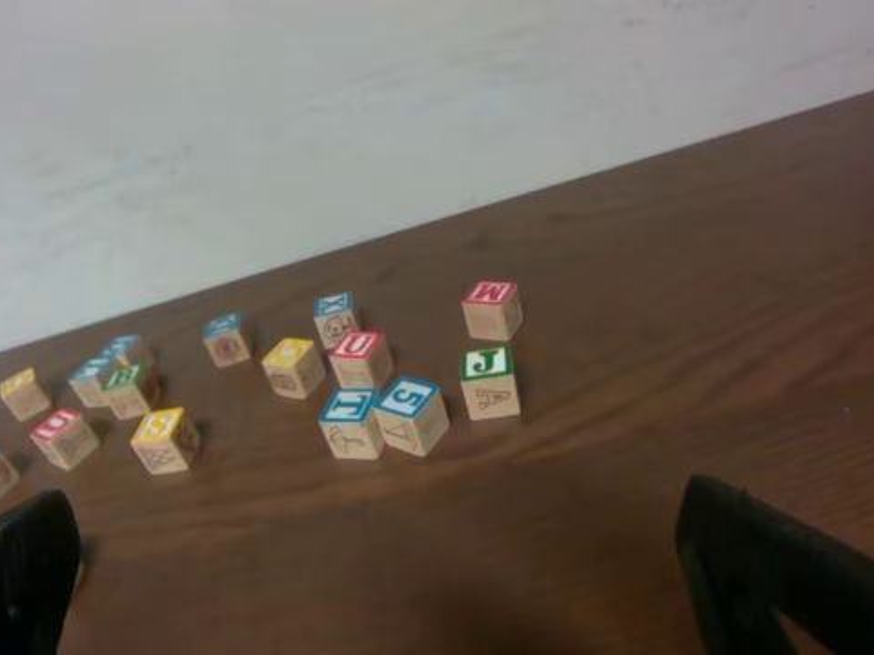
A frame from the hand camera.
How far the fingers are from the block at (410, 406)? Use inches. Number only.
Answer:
9.4
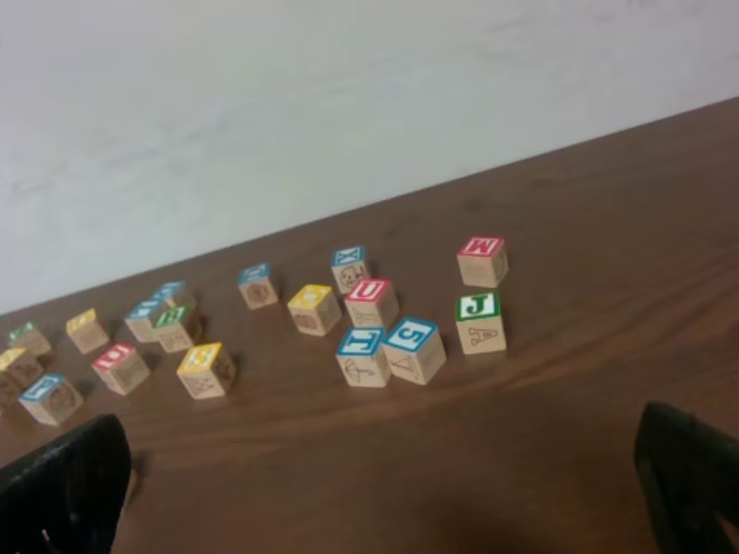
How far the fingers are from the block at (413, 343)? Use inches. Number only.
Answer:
9.3
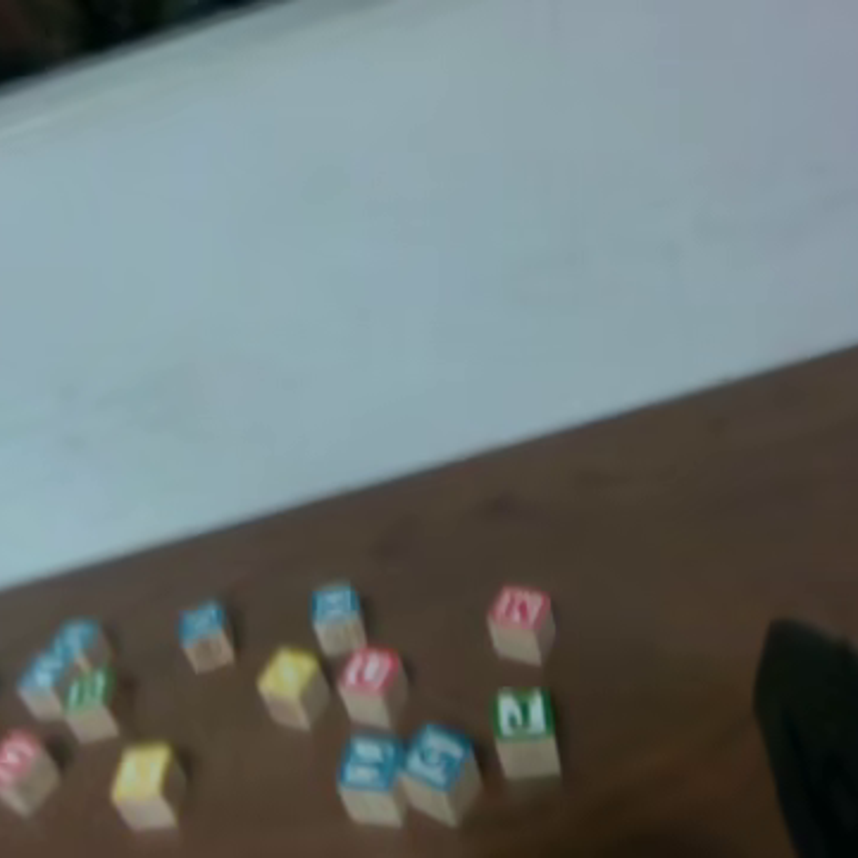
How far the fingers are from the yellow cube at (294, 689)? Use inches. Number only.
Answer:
15.4
